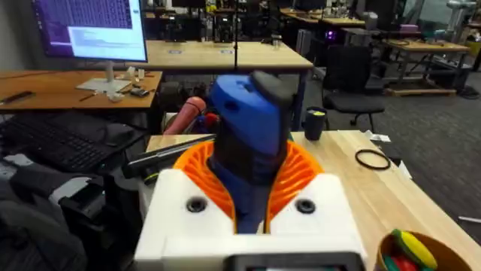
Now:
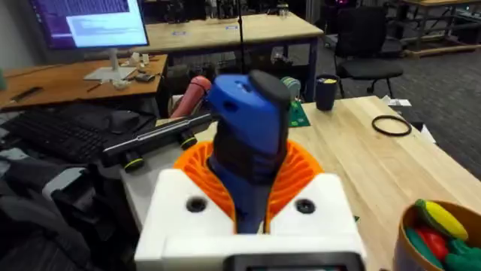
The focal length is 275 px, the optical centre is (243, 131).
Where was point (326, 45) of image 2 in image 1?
[314, 76]
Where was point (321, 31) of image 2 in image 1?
[311, 64]
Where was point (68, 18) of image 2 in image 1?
[69, 28]
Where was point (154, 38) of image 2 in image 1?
[151, 54]
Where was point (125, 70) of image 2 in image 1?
[120, 83]
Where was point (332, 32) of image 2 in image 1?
[321, 65]
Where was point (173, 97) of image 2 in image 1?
[167, 114]
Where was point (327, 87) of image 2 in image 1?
[316, 118]
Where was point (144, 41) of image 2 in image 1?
[143, 58]
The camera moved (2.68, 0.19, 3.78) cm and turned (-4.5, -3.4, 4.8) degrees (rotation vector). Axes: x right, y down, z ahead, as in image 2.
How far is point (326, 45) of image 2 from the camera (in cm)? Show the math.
In image 1: (314, 76)
Lens distortion: small
Without the rotation = (314, 76) rotated by (4.5, 3.4, -4.8) degrees = (327, 45)
Parallax in x = 327 - 326 = 1 px, too small to triangulate
Depth by eye ≈ 409.4 cm
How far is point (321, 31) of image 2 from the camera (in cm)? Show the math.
In image 1: (311, 64)
Lens distortion: small
Without the rotation = (311, 64) rotated by (4.5, 3.4, -4.8) degrees = (323, 33)
Parallax in x = 323 - 321 = 2 px, too small to triangulate
Depth by eye ≈ 208.5 cm
